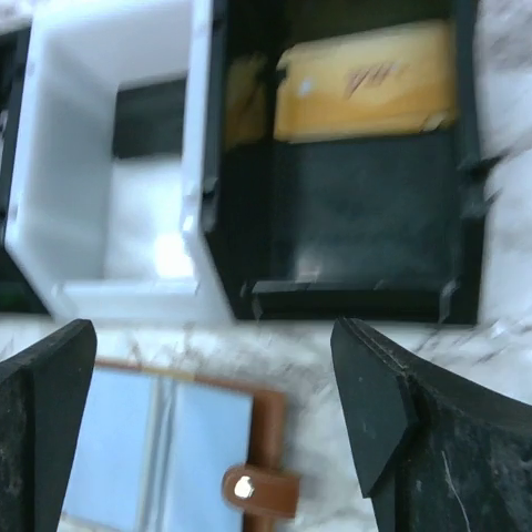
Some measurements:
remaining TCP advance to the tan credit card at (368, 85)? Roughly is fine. 171 mm.
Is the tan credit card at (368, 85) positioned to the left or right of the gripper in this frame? Right.
